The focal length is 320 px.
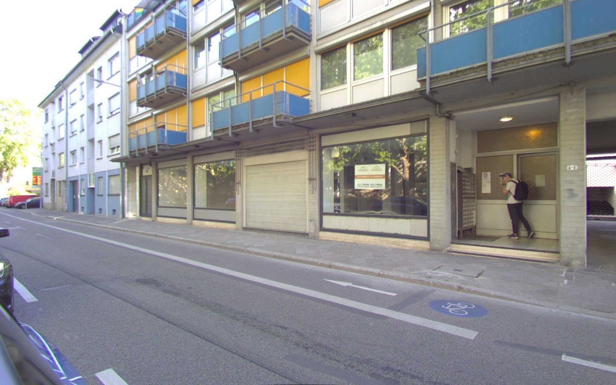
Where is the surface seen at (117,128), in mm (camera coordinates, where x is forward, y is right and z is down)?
(22159, -12831, -4235)

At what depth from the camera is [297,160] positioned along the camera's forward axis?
11124 mm

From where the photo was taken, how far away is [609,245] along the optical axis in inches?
327

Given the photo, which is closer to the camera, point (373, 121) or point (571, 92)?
point (571, 92)

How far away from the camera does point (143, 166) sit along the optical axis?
64.3 feet

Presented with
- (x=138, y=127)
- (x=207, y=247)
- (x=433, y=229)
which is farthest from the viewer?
(x=138, y=127)

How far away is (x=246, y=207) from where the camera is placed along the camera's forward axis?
511 inches

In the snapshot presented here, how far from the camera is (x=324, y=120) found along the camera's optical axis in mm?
9552

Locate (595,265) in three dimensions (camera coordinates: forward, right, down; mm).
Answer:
(6120, 5598, 1375)

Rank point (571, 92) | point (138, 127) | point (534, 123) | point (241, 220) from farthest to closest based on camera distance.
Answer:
point (138, 127), point (241, 220), point (534, 123), point (571, 92)

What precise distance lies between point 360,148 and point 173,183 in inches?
512

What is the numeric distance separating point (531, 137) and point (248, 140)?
931 centimetres

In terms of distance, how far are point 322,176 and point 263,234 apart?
3384 mm

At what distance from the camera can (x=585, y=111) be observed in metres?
6.09

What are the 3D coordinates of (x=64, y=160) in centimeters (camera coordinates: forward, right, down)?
(3218, -2398, -300)

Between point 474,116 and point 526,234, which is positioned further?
point 526,234

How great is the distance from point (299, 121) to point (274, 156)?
8.22ft

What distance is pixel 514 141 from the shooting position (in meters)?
8.96

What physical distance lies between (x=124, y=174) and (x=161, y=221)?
19.2 ft

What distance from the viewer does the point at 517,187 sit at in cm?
834

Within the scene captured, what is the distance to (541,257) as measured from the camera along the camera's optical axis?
6.73m

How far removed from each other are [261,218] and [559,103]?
9453 millimetres

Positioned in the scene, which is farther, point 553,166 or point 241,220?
point 241,220
